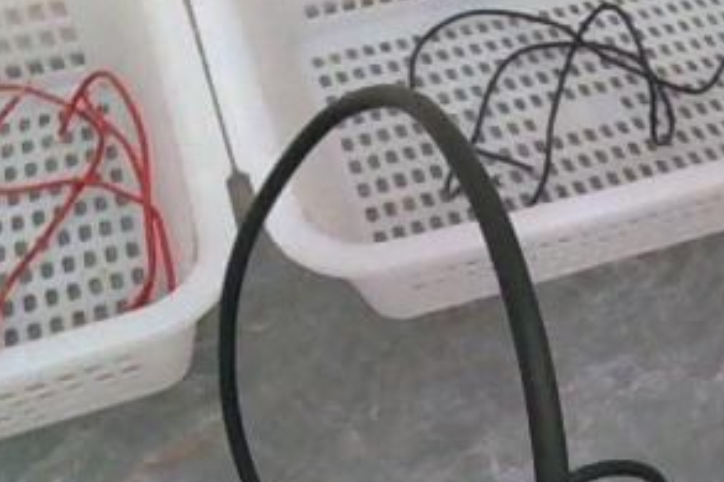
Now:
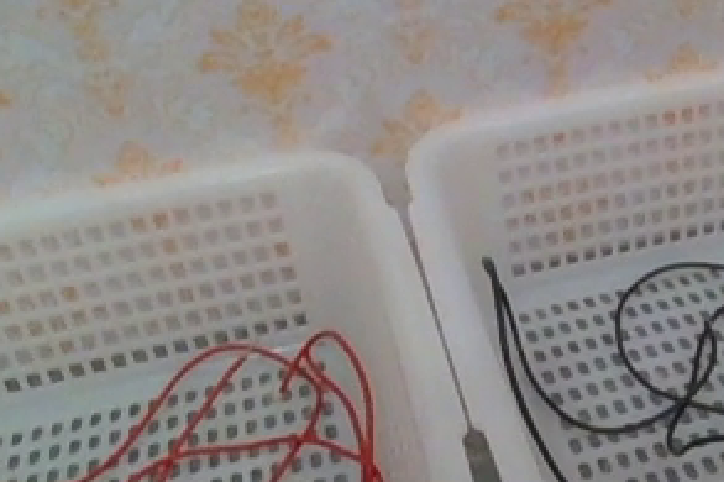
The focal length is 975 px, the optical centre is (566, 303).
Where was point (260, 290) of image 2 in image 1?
[29, 26]
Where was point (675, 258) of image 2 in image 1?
[474, 4]
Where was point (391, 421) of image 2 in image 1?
[166, 164]
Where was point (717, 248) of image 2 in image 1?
out of view
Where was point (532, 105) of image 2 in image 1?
out of view
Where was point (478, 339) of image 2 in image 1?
[245, 82]
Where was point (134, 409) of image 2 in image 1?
out of view
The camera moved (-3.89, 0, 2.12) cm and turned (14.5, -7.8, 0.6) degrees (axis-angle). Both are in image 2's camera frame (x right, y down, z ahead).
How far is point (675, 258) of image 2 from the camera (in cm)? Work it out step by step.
Match in image 1: (474, 4)
Lens distortion: small
With the camera's turn undone = (474, 4) rotated by (-14.5, 7.8, -0.6) degrees = (607, 261)
Parallax in x = 607 − 675 = -68 px
Pixels from centre = 607 − 566 = 41 px
Depth = (focal length × move right − pixels from centre × move ahead) / parallax = (975 × (-3.89) − 41 × 2.12) / (-68) = (-3792.75 − 86.92) / (-68) = -3879.67 / (-68) = 57.1 cm
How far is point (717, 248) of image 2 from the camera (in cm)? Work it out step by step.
Match in image 1: out of view, so can't triangulate
Estimated depth ≈ 57.3 cm
